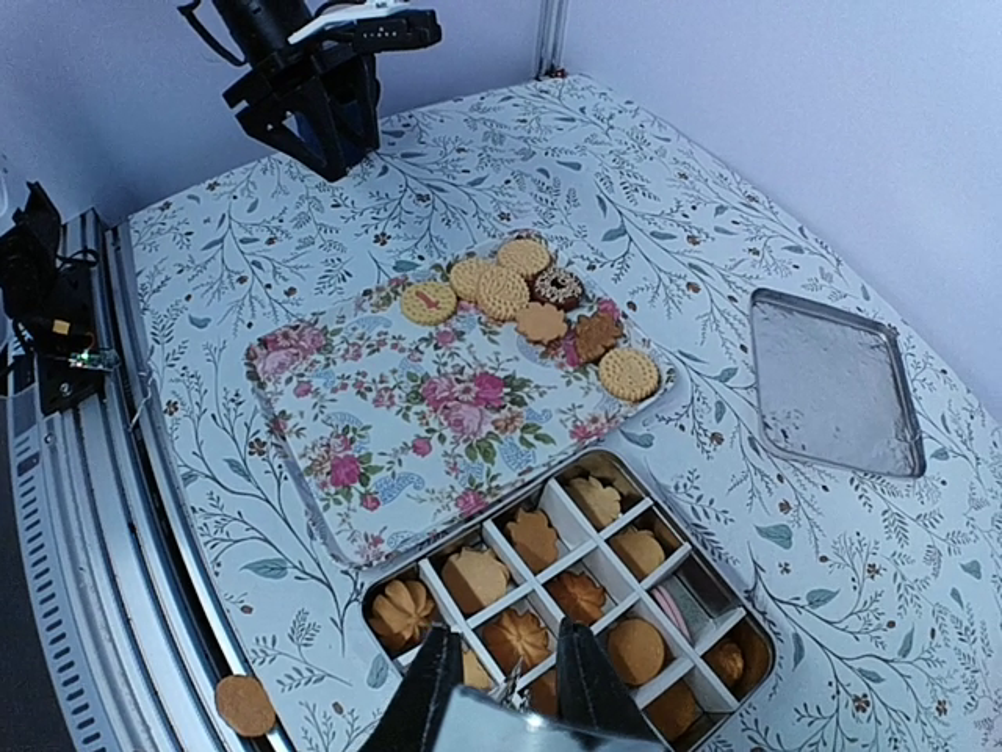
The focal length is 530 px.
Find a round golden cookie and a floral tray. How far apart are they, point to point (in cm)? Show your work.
Round golden cookie: at (628, 372), depth ≈ 40.9 cm
Floral tray: at (409, 423), depth ≈ 38.3 cm
Gap in the image plane ≈ 17.0 cm
Depth gap = 40.9 − 38.3 = 2.6 cm
Total distance = √(gap in the image plane² + depth gap²) = √(17.0² + 2.6²) = 17.2 cm
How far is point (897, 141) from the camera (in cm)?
42.7
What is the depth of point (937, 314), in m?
0.47
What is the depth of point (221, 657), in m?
0.29
